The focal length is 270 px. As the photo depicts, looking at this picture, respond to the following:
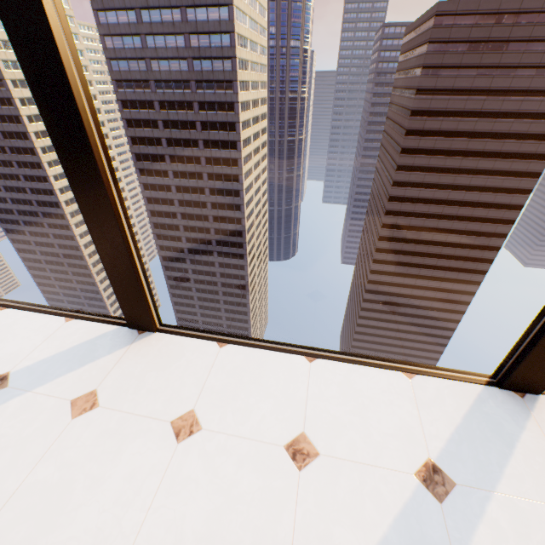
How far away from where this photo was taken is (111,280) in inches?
84.4

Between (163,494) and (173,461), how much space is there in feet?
0.50

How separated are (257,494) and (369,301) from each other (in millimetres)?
74123

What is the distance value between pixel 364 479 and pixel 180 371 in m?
1.41

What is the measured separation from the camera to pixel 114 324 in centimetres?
249

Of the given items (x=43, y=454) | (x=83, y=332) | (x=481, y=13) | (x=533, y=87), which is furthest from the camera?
(x=533, y=87)

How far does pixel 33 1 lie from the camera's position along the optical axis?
4.00 feet

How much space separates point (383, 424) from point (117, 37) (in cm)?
7262

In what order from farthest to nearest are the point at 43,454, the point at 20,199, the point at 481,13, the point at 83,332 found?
the point at 20,199, the point at 481,13, the point at 83,332, the point at 43,454

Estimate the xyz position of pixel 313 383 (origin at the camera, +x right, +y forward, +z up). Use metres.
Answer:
(0.31, 2.02, -0.82)

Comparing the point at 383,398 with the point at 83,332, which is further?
the point at 83,332

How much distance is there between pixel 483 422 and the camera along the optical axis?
179 centimetres

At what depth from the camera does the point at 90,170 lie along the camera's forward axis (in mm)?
1639

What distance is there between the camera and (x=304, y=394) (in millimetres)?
1945

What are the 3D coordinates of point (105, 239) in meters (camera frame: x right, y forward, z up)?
(-1.18, 1.92, 0.23)

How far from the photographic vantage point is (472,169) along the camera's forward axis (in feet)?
164

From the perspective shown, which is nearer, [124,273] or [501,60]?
[124,273]

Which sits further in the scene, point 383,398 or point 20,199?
point 20,199

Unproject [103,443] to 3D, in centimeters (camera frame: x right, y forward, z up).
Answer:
(-104, 168, -105)

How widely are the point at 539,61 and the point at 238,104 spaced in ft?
157

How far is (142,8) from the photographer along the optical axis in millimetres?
47625

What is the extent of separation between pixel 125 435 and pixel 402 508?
164 centimetres

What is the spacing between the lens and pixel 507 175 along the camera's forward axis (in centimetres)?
4941
